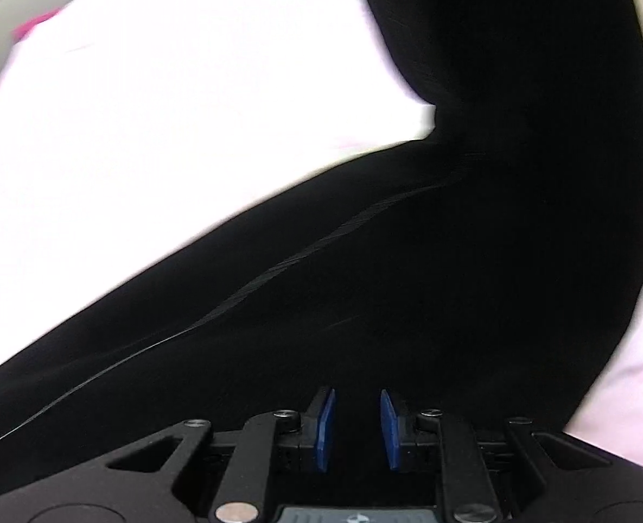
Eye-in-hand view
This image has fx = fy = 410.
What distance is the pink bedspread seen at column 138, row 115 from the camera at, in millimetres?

420

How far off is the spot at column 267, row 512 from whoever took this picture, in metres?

0.059

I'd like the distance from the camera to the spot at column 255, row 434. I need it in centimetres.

8.8

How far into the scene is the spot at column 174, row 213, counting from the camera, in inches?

12.2

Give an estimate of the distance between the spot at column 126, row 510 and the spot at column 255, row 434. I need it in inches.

1.5

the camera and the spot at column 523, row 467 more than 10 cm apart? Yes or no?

No

